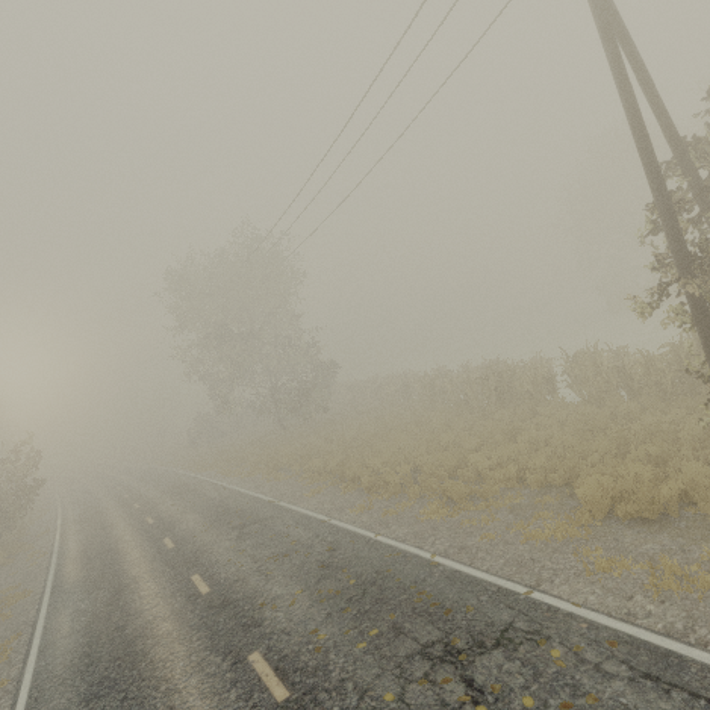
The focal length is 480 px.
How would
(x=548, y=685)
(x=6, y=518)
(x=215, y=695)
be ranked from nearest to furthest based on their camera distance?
(x=548, y=685) → (x=215, y=695) → (x=6, y=518)

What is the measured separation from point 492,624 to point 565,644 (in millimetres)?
1044

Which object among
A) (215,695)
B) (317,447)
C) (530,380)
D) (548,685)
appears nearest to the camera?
(548,685)

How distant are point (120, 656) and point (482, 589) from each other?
7.04 m

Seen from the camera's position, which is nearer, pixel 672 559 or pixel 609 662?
pixel 609 662

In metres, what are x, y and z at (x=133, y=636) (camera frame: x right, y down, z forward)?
(-4.57, 5.77, 10.15)

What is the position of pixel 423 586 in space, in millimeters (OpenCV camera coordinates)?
(1147, 3951, 8594)

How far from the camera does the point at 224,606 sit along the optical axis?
10.1 meters

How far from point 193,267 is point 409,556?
93.9 feet

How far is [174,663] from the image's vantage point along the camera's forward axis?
28.1 ft

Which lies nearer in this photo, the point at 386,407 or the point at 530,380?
the point at 530,380

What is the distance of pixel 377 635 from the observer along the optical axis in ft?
24.8

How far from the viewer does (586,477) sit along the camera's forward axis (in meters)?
11.2

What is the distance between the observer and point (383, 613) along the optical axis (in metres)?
8.09

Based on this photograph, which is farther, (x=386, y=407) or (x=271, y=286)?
(x=271, y=286)

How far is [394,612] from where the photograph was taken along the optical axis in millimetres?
8044

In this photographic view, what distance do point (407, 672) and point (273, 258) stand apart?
29.6m

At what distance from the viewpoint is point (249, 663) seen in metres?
7.84

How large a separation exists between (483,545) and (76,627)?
978 cm

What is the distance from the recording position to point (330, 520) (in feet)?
44.3

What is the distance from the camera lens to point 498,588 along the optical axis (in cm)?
793
